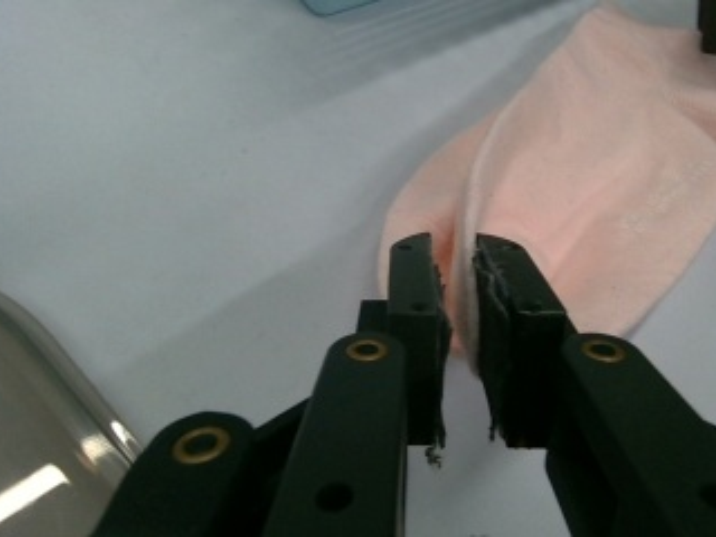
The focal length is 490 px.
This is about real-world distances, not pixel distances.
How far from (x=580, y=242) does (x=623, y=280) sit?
17 millimetres

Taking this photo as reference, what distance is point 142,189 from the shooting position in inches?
5.26

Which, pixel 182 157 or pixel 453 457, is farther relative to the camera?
pixel 182 157

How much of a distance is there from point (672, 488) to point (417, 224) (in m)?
0.093

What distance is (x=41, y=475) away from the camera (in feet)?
0.327

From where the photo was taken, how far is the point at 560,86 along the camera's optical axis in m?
0.175

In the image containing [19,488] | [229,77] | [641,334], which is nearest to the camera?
[19,488]

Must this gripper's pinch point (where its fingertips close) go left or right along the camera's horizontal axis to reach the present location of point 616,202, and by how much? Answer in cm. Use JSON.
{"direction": "right", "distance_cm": 6.5}

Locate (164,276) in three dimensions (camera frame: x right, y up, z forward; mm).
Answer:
(-47, -2, 124)

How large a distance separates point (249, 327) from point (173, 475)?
66 mm

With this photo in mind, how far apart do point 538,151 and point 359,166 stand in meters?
0.061

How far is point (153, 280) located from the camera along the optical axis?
0.403 feet

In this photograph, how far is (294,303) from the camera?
12.6 cm

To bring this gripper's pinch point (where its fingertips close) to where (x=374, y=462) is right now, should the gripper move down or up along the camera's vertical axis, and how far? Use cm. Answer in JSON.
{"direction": "down", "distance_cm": 2.0}

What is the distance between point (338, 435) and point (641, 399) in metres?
0.039

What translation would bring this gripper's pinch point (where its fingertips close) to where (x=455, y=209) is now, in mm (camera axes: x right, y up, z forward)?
(7, 19, 26)

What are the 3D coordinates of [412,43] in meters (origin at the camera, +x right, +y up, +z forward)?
(0.021, 0.084, 0.179)

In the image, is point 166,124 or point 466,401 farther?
point 166,124

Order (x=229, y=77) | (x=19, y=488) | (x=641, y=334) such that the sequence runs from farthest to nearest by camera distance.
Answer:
(x=229, y=77) > (x=641, y=334) > (x=19, y=488)

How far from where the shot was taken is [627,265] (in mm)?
141

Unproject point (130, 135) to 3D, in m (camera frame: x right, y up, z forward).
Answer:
(-0.062, 0.037, 0.140)

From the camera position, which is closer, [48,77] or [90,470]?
[90,470]

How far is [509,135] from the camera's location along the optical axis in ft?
0.513

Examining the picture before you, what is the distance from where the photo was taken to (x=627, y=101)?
0.578ft

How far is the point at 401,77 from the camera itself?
17.0 centimetres

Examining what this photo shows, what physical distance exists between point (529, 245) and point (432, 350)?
0.068 metres

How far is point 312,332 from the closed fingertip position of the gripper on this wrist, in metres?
0.037
